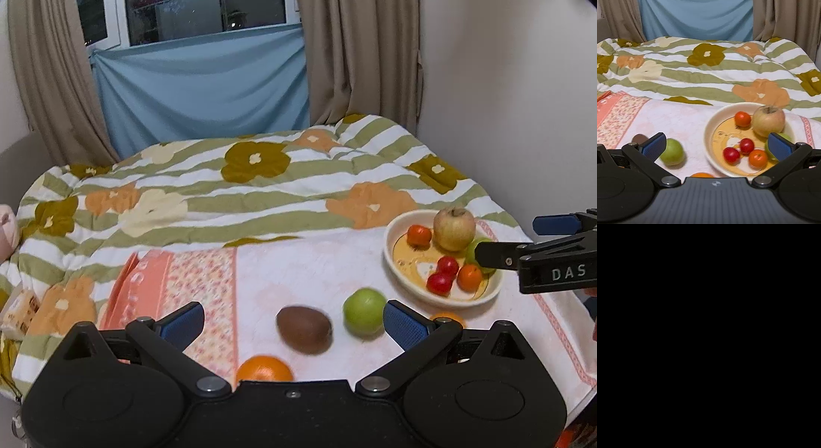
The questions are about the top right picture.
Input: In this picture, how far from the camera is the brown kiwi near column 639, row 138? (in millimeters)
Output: 319 millimeters
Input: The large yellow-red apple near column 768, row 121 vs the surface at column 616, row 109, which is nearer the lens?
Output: The large yellow-red apple near column 768, row 121
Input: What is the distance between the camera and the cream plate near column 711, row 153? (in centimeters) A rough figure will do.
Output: 31 centimeters
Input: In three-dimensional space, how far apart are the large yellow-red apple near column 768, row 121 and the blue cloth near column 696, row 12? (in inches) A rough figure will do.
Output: 55 inches
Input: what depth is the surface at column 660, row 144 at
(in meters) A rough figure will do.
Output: 0.12 meters
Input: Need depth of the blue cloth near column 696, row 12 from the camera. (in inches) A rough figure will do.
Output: 51 inches
